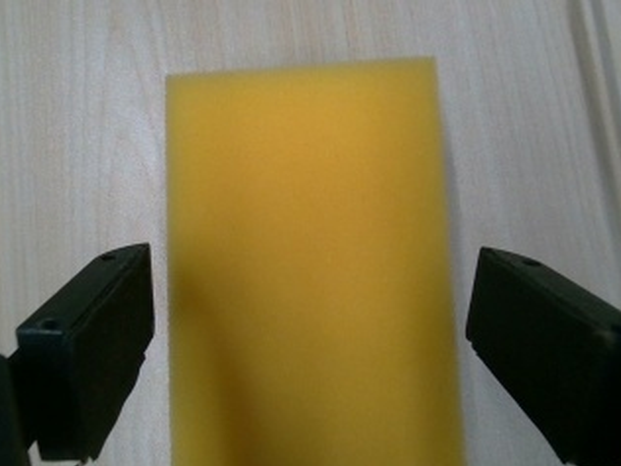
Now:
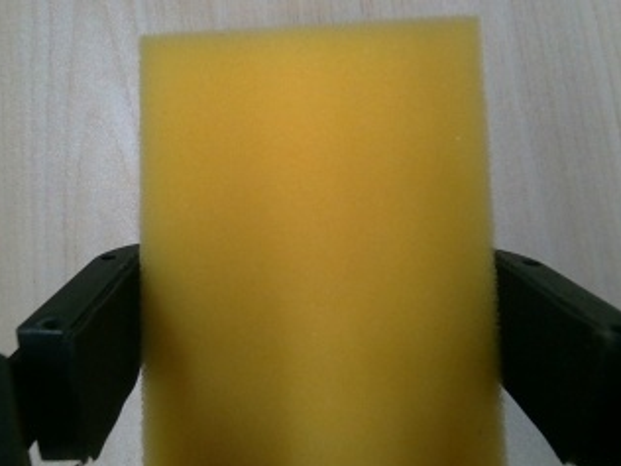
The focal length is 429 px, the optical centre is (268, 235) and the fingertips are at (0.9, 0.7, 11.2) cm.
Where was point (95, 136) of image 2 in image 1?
[123, 154]
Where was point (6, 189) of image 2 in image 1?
[49, 199]
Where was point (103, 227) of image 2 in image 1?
[130, 231]
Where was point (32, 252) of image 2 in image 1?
[71, 253]
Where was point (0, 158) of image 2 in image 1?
[44, 173]
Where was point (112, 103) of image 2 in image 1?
[138, 126]
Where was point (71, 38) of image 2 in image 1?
[103, 71]
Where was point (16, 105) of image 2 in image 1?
[57, 128]
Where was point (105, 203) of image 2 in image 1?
[131, 211]
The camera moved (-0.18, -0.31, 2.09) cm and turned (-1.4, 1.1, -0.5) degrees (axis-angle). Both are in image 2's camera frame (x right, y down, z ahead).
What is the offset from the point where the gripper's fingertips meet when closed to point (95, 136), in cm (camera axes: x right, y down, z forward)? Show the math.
Match in image 1: (123, 154)
Lens distortion: small
With the camera's turn undone = (123, 154) rotated by (1.4, -1.1, 0.5) degrees = (114, 141)
Disparity in x = 114 - 95 = 19 px
Pixels from centre = 114 - 268 = -154 px
Depth = (focal length · move right - pixels from centre · move ahead) / disparity = (429 · (-0.18) - (-154) · 2.09) / 19 = (-77.22 - (-321.86)) / 19 = 244.64 / 19 = 12.9 cm
Right of the camera = (x - centre x) · depth / focal length = (95 - 268) · 12.9 / 429 = -5.2 cm
Down from the camera = (y - centre y) · depth / focal length = (136 - 235) · 12.9 / 429 = -3.0 cm
Offset = (right, down, depth) - fingertips = (-5.2, -3.0, 12.9) - (0.9, 0.7, 11.2) = (-6.1, -3.7, 1.7) cm
Would the fingertips close on that exact spot? no
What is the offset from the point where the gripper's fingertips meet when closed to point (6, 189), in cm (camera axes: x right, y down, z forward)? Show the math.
Match in image 1: (49, 199)
Lens distortion: small
With the camera's turn undone = (49, 199) rotated by (1.4, -1.1, 0.5) degrees = (38, 186)
Disparity in x = 38 - 6 = 32 px
Pixels from centre = 38 - 268 = -230 px
Depth = (focal length · move right - pixels from centre · move ahead) / disparity = (429 · (-0.18) - (-230) · 2.09) / 32 = (-77.22 - (-480.7)) / 32 = 403.48 / 32 = 12.6 cm
Right of the camera = (x - centre x) · depth / focal length = (6 - 268) · 12.6 / 429 = -7.7 cm
Down from the camera = (y - centre y) · depth / focal length = (189 - 235) · 12.6 / 429 = -1.4 cm
Offset = (right, down, depth) - fingertips = (-7.7, -1.4, 12.6) - (0.9, 0.7, 11.2) = (-8.6, -2.1, 1.4) cm
Would the fingertips close on that exact spot? no
